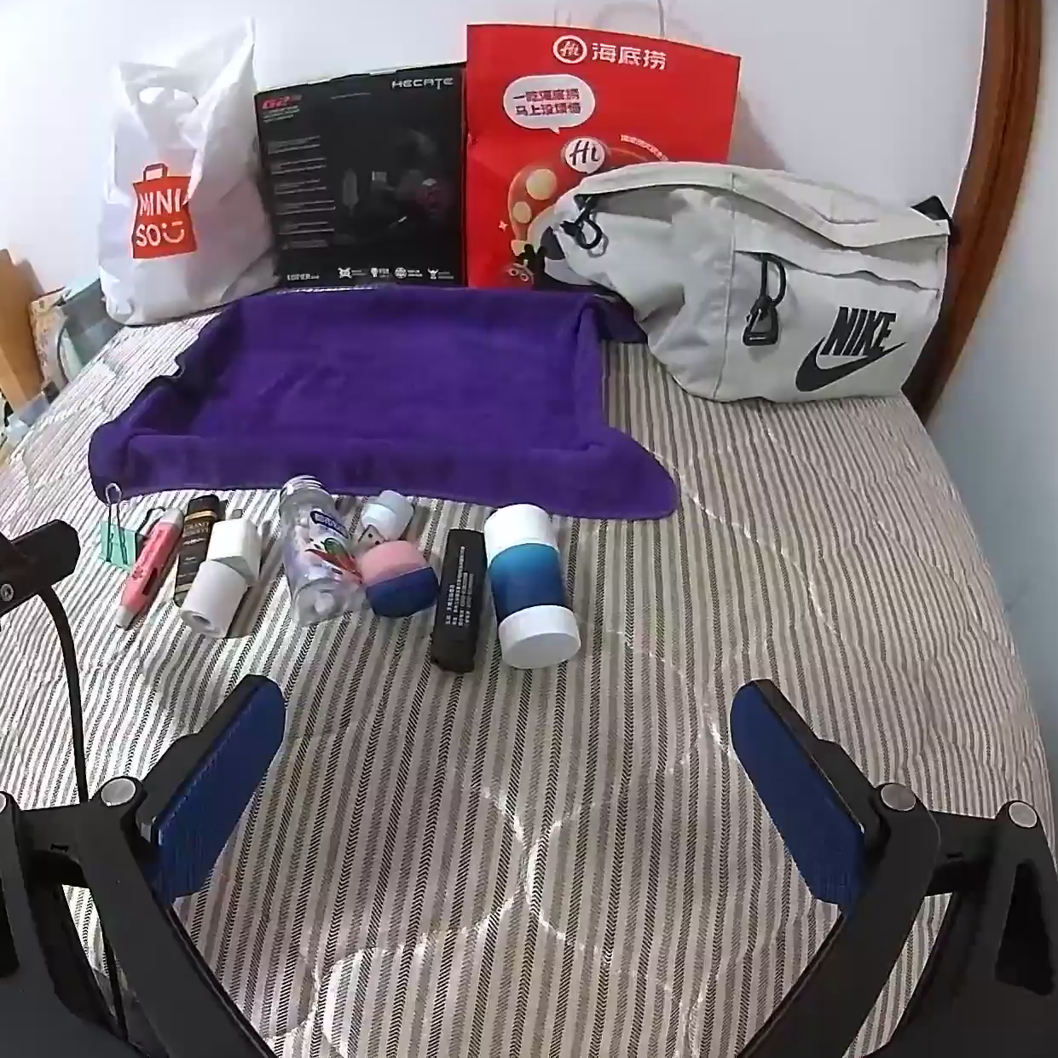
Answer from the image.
> The grey Nike pouch is fixed in place; which horizontal direction should the black bar be shifted to reach it?
right
> The blue-and-white cylinder narrower than 7 cm? Write 1 for yes and 0 for no.
1
> To get to the purple towel located at (379, 385) in this view, which way must the grey Nike pouch slide, left or right?
left
> Is the black bar closer to the camera than the purple towel located at (379, 385)? Answer closer if so, farther if not.
closer
